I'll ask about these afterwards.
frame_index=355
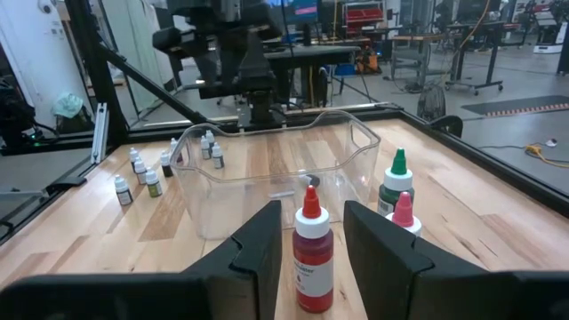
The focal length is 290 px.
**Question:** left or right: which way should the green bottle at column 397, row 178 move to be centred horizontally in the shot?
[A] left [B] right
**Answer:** A

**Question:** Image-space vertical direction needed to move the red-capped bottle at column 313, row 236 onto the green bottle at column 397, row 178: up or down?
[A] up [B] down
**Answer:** A

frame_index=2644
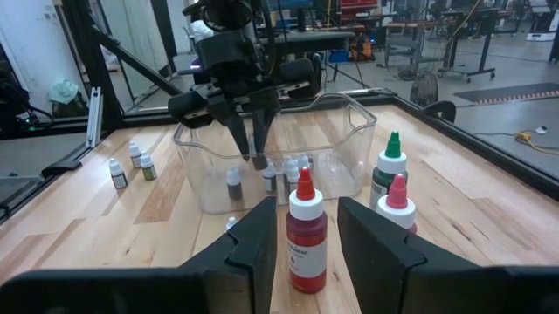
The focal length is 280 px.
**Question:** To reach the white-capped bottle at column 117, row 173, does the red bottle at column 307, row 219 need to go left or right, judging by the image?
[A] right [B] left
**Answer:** B

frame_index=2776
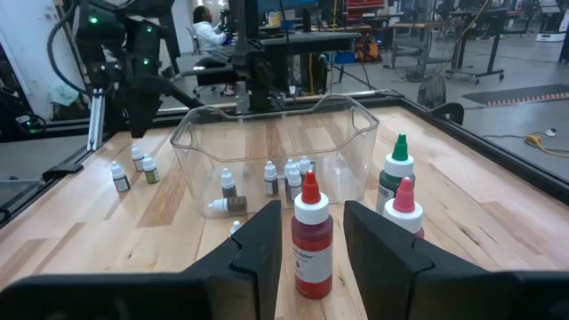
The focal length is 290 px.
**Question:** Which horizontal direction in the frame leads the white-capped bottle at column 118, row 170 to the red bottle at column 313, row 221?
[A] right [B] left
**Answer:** A

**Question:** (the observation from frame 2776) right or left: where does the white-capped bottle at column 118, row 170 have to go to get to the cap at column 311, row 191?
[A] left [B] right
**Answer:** B

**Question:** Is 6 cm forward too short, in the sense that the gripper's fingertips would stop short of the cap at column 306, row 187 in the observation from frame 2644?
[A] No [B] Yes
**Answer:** B

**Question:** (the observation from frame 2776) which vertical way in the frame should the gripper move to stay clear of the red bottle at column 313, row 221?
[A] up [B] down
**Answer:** A

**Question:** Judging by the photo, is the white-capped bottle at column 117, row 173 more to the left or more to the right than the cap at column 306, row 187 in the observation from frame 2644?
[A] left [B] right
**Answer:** A

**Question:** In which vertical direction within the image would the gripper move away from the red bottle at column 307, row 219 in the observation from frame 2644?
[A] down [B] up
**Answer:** B

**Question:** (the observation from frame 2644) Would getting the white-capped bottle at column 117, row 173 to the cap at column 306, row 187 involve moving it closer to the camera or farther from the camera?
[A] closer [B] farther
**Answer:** A

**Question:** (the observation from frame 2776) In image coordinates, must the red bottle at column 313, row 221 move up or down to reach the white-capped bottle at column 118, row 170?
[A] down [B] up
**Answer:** B

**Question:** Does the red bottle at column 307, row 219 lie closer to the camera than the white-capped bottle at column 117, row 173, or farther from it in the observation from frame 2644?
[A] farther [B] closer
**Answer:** B

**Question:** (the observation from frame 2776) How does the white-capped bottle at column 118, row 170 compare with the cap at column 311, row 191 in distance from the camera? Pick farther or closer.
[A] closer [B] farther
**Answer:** B

